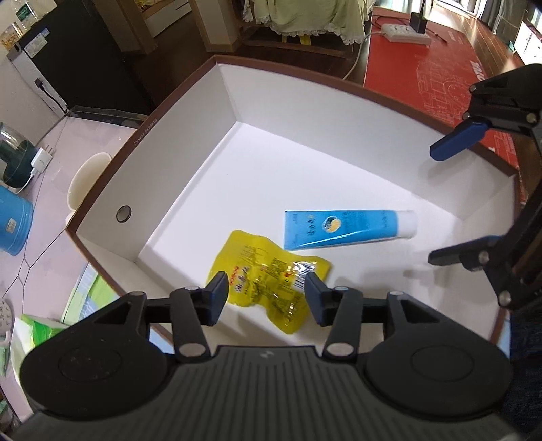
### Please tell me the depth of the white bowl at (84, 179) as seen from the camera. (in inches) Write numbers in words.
ten inches

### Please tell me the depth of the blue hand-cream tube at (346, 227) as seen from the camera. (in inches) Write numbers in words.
ten inches

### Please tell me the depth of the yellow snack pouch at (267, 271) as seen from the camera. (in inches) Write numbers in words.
nine inches

